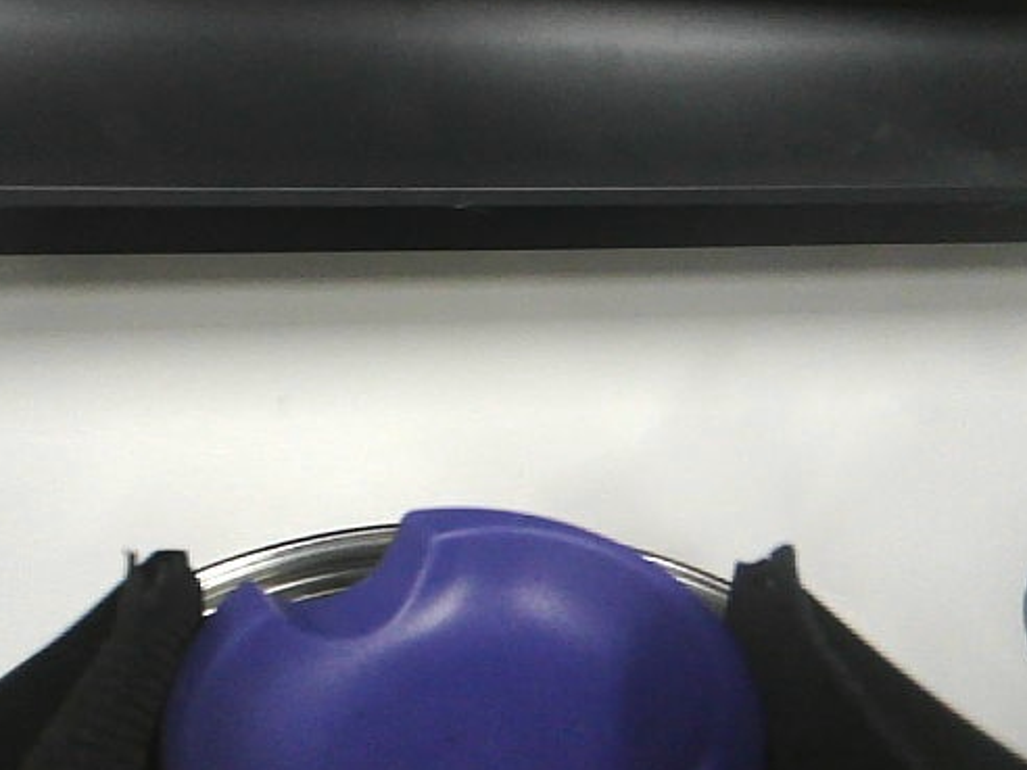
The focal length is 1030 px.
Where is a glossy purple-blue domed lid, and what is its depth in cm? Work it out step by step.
Pixel: (468, 714)
Edge pixels: (178, 693), (752, 693)
Apparent size = 752 - 178 = 574 px
Real size: about 5.7 cm
Distance = focal length * real size / apparent size = 1030 * 5.7 / 574 = 10.2 cm
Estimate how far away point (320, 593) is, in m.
0.163
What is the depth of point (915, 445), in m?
0.487
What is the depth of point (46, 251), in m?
0.330
